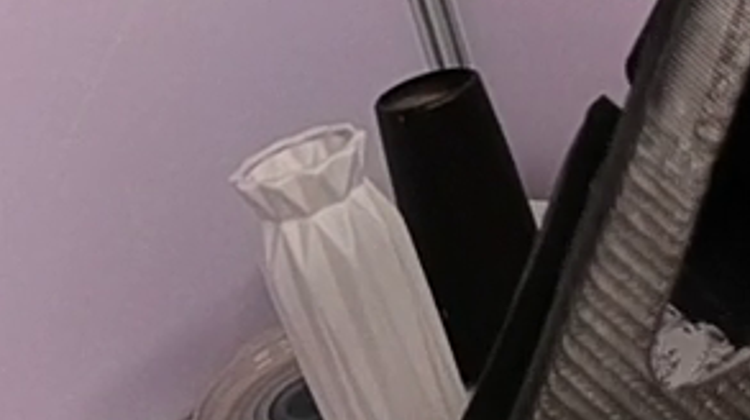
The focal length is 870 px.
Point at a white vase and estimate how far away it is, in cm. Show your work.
Pixel: (351, 298)
Edge pixels: (299, 364), (436, 312)
Apparent size = √((436 − 299)² + (364 − 312)²) = 147 px
True size ≈ 7.6 cm
Distance = focal length × true size / apparent size = 870 × 7.6 / 147 = 45.0 cm
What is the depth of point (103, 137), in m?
0.62
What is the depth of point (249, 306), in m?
0.74
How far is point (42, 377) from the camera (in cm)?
58.6
